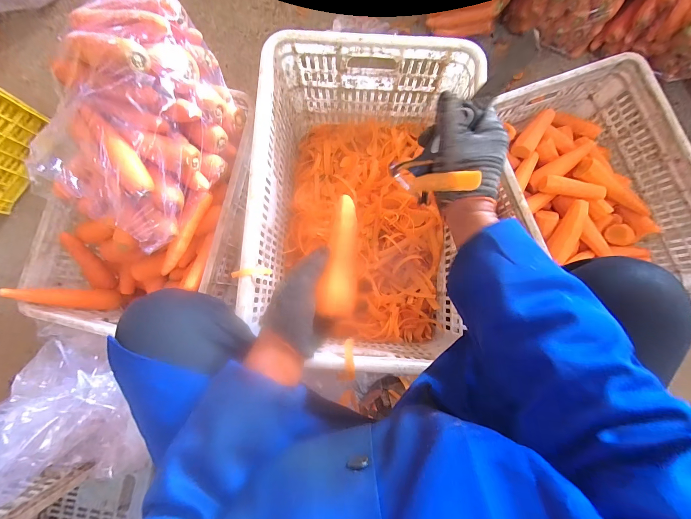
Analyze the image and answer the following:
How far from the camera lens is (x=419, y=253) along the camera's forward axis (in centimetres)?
67.5

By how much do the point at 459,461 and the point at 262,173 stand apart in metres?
0.508

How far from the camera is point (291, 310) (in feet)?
1.081

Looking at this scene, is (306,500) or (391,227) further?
(391,227)

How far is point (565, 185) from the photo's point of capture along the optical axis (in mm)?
638

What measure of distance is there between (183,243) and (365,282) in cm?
38.4

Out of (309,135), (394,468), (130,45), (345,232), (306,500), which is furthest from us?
(309,135)

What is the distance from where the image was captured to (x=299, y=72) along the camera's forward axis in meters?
0.647

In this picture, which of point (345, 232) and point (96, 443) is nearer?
point (345, 232)

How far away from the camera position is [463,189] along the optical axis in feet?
0.993

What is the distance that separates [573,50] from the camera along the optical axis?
2.889 ft

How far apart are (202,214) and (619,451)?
626 mm

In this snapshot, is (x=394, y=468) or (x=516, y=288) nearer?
(x=394, y=468)

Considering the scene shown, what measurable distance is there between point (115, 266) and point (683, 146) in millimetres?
1228

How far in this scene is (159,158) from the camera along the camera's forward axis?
16.59 inches

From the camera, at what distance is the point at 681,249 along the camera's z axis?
64.0 centimetres

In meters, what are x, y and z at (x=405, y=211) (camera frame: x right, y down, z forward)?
(0.136, -0.109, 0.663)

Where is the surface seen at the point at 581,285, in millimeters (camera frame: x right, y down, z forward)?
(222, 24, 275)

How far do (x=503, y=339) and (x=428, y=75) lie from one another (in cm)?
58.8

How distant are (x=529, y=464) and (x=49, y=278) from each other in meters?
0.842

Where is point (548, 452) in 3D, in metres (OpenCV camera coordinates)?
(0.167, 0.159, 0.241)

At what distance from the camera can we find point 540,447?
0.807ft

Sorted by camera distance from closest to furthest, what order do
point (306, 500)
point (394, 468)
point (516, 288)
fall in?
point (306, 500), point (394, 468), point (516, 288)
